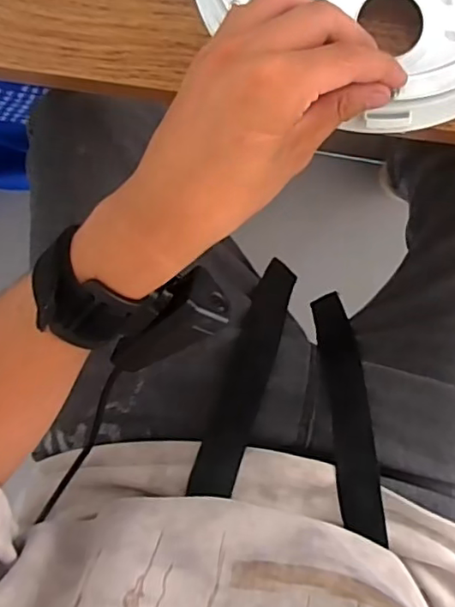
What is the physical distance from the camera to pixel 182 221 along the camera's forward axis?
0.252m

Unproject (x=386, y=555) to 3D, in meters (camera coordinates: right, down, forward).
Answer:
(0.108, 0.167, 0.405)

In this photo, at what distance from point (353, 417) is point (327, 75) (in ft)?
0.965

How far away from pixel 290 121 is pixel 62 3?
157 millimetres

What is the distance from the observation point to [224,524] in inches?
14.60

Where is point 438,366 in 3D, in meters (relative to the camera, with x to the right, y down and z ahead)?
(0.175, 0.049, 0.481)

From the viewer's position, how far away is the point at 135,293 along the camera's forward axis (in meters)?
0.273

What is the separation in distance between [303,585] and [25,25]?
340 millimetres

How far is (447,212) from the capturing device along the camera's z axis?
521 millimetres

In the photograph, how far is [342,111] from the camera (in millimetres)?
262

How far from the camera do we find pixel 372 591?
0.332 meters

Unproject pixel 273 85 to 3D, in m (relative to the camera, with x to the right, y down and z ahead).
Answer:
(0.019, -0.089, 0.224)

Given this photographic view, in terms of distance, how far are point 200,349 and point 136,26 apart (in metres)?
0.261

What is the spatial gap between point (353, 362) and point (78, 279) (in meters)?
0.289

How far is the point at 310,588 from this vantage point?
331 mm

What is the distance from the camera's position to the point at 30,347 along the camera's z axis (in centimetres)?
31.8

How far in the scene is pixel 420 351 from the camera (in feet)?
1.603
